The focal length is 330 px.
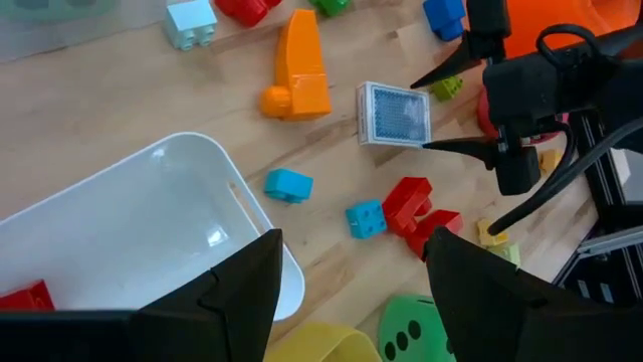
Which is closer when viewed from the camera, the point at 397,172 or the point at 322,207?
the point at 322,207

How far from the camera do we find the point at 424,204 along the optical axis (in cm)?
35.8

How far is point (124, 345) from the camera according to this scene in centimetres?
3.6

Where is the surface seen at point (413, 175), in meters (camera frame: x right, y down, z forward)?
(0.106, -0.010, 0.387)

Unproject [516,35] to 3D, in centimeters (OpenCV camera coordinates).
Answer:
(25.7, -19.8, 43.0)

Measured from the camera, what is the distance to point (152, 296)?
0.806 ft

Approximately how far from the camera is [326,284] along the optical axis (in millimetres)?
322

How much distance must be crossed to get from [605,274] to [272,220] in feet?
2.380

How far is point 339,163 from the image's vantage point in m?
0.338

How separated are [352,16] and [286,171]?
202 mm

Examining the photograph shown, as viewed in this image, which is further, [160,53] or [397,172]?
[397,172]

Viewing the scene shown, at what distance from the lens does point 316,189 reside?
1.060 feet

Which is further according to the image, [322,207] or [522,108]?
[322,207]

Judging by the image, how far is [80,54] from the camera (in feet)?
0.772

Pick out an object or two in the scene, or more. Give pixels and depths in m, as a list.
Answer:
- orange block (295, 65): 0.285 m

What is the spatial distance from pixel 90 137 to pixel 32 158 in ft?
0.120

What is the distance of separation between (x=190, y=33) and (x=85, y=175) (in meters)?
0.130

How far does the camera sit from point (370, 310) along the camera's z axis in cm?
34.5
